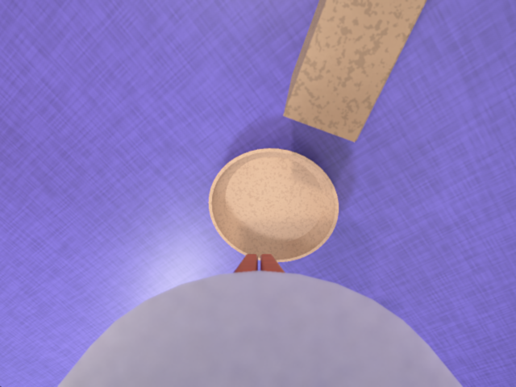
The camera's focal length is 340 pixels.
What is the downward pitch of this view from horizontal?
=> 62°.
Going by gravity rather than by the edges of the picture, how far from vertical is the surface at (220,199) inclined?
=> 38°.
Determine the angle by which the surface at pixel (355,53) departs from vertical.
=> 90°.
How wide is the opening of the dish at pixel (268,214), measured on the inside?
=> 0.072 m.
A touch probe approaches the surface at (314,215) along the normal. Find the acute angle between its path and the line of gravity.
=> 0°.
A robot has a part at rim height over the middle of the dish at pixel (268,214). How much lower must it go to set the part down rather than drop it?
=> 0.010 m.
